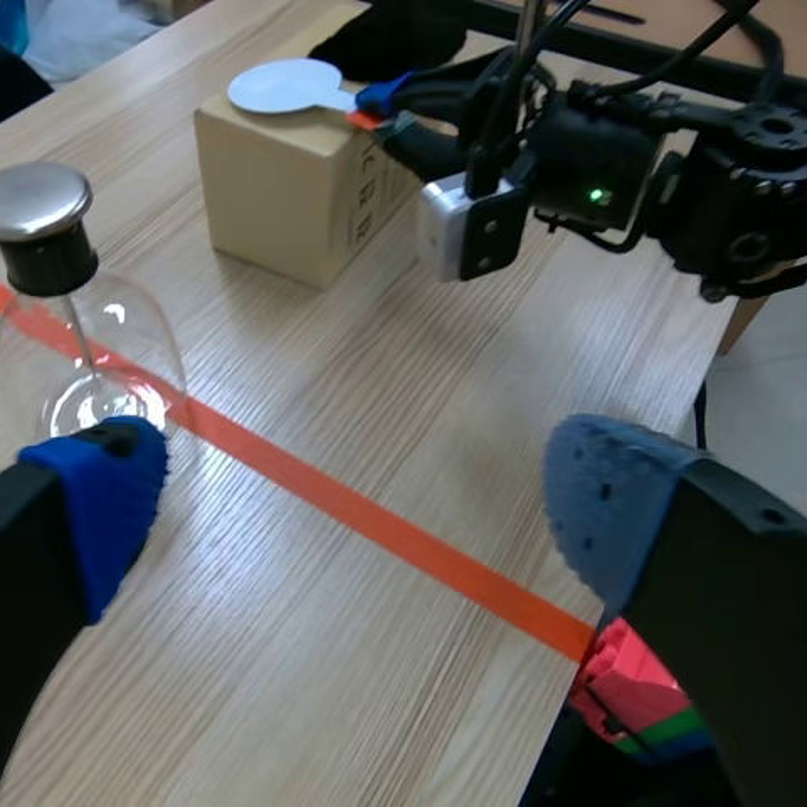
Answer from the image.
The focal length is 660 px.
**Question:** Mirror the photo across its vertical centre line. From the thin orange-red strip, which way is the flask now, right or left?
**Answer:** Right

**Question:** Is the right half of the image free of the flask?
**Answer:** Yes

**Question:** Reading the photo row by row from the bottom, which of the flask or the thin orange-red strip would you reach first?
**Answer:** The thin orange-red strip

